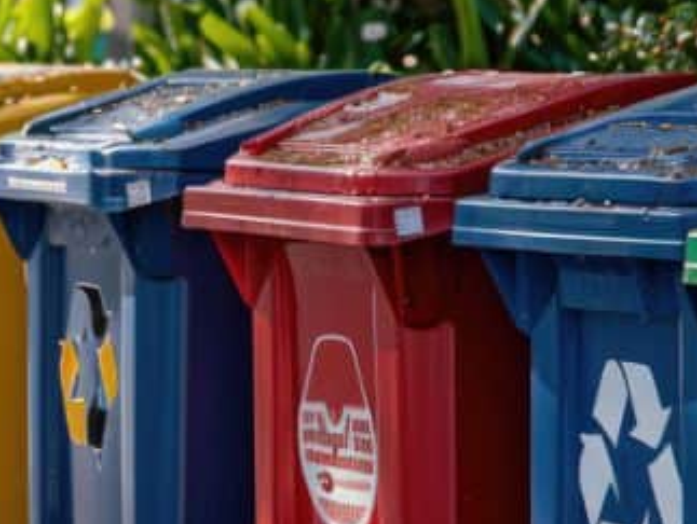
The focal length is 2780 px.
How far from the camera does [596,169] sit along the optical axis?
4.88 meters

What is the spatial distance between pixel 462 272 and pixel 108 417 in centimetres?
135

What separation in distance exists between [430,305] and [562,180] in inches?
18.9

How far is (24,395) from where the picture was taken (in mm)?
7232

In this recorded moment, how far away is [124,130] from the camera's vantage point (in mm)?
6244

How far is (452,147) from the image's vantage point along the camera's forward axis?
5.32 m

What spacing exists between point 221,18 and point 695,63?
7.87 ft

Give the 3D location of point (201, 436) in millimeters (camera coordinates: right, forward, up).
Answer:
(-323, 6102, -385)

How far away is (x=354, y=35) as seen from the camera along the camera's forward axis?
11.4 meters

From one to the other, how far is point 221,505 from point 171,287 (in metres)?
0.50

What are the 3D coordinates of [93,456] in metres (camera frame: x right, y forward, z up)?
(-0.59, 6.41, -0.45)

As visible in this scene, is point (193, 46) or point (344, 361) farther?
point (193, 46)

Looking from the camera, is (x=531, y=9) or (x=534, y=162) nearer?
(x=534, y=162)

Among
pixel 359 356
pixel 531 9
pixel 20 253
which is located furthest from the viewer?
pixel 531 9

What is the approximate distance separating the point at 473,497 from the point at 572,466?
0.39 m

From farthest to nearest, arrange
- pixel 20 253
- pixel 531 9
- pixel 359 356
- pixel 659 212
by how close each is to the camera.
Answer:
pixel 531 9 > pixel 20 253 > pixel 359 356 > pixel 659 212

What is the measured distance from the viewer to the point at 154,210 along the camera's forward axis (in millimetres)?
6069

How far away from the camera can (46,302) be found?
6.60 meters

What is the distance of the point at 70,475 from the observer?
654 centimetres

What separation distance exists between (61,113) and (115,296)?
57 cm

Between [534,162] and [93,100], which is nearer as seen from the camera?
[534,162]

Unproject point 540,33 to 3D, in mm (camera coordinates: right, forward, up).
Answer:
(779, 11303, 928)

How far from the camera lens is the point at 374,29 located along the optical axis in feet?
37.1
